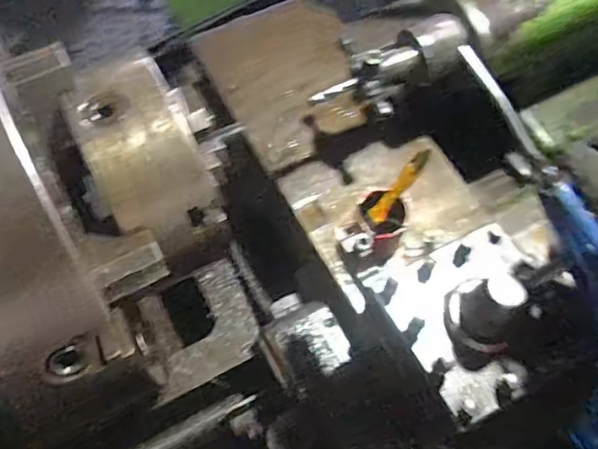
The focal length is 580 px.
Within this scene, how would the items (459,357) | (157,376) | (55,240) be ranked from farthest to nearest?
(157,376)
(459,357)
(55,240)

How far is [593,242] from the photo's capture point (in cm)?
39.0

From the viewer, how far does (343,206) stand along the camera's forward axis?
72.0 centimetres

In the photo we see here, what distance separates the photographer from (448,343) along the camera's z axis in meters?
0.480

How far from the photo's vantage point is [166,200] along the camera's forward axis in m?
0.492

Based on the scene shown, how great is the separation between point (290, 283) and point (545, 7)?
0.479 meters

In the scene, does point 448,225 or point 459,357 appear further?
point 448,225

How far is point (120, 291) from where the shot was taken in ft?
1.524

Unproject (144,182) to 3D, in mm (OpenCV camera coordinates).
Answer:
(-129, -35, 483)

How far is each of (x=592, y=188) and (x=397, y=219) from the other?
0.790 ft

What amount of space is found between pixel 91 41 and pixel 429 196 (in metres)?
1.373

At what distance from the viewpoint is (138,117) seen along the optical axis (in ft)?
1.575

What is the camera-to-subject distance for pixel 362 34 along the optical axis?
0.870 metres

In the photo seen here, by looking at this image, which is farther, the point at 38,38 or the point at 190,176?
the point at 38,38

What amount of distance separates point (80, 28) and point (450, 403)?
1.642 m

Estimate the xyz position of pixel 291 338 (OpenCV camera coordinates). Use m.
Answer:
(-0.009, 0.138, 0.695)

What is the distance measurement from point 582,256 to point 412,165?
0.256m

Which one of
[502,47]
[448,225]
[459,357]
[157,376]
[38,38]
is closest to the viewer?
[459,357]

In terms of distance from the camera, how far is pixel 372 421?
67.0 centimetres

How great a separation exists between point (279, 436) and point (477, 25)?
54.6 cm

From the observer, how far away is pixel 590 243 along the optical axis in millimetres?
392

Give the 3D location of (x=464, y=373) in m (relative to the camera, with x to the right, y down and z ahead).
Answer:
(0.135, 0.122, 0.472)
